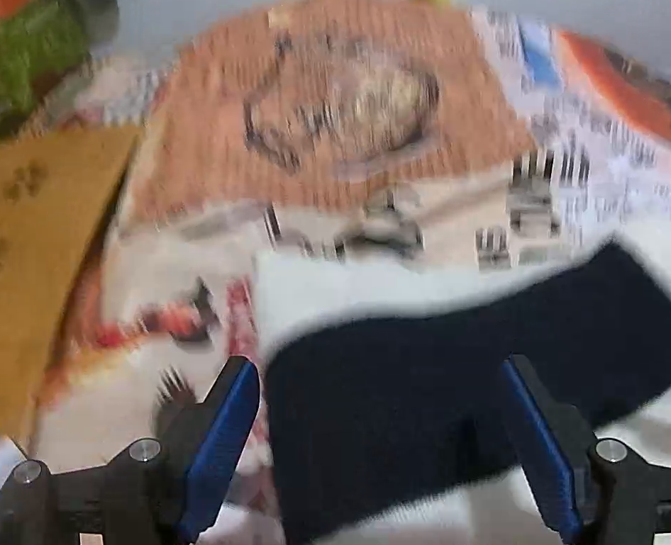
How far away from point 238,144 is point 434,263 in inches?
9.67

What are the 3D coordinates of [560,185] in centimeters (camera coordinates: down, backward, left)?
(-7.3, -32.7, -18.9)

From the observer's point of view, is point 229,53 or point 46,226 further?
point 229,53

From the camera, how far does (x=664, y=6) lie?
0.993 metres

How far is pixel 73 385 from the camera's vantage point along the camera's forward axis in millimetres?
253

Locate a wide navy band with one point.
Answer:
[448, 363]

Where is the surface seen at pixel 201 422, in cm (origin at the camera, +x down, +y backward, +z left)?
(3.2, -8.6, 2.9)

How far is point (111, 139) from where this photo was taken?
1.709 ft

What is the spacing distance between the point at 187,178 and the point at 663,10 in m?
1.658

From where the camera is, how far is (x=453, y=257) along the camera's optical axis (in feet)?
0.970

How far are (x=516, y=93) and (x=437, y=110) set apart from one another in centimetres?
11.1

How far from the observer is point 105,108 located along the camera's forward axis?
0.617 m

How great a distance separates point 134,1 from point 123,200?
3.772ft

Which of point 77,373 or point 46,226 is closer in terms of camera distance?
point 77,373

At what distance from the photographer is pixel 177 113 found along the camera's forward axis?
1.543 ft

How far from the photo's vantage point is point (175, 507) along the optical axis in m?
0.066

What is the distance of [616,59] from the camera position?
49.3 centimetres

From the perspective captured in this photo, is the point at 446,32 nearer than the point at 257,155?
No
